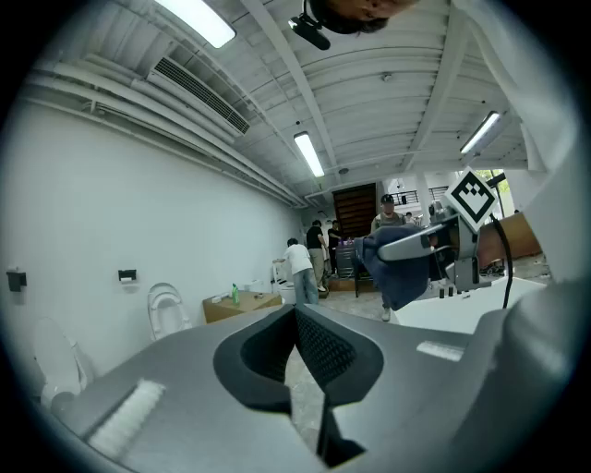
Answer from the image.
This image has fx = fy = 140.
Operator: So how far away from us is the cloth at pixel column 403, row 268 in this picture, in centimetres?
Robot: It's about 15.8 centimetres away.
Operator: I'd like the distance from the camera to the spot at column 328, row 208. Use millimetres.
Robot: 4915 millimetres or so.
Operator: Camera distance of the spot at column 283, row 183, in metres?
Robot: Its depth is about 3.067 metres.
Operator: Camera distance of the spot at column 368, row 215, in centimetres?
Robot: Maybe 420.4 centimetres.
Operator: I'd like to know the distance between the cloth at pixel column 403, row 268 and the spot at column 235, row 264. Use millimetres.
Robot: approx 2162 millimetres
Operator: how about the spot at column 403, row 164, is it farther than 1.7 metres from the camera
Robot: yes
